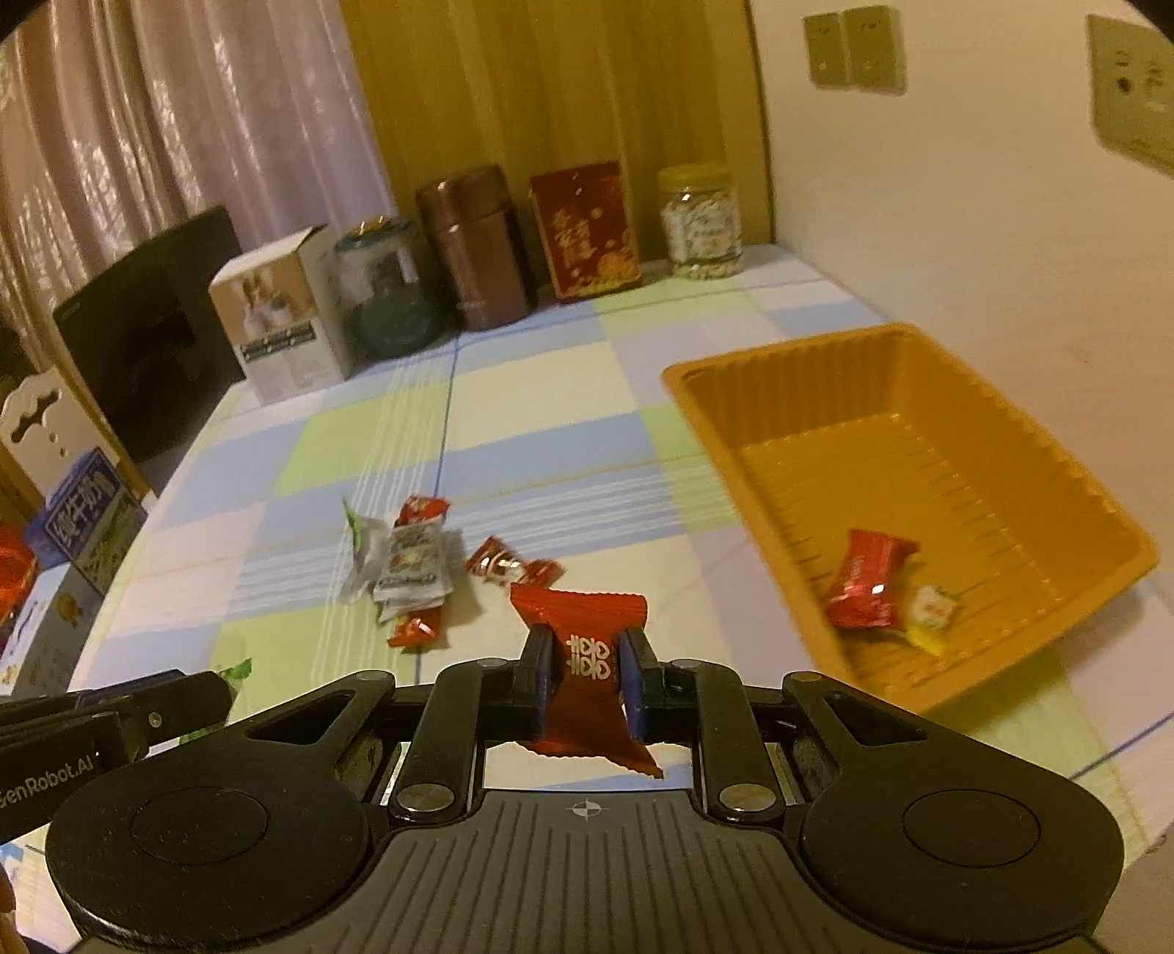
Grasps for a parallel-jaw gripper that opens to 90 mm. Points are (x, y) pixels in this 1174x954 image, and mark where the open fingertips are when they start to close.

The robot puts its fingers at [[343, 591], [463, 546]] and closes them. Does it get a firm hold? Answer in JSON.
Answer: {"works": true}

